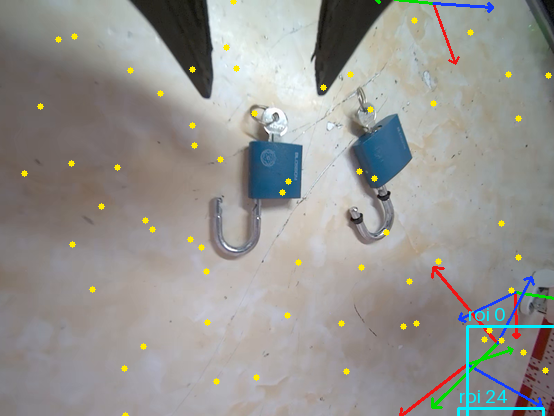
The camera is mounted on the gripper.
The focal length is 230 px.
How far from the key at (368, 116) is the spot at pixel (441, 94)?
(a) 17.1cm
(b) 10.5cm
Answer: b
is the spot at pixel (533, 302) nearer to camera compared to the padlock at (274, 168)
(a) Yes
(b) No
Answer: b
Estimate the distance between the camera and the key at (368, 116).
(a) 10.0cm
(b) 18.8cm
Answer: b
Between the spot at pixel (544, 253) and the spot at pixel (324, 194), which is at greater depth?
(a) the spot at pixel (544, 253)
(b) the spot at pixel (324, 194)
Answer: a
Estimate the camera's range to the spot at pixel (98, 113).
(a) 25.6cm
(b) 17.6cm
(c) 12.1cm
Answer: c
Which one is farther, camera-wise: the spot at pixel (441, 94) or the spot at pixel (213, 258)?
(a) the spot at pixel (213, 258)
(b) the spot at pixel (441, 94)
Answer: b
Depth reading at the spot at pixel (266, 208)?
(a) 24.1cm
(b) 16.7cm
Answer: b
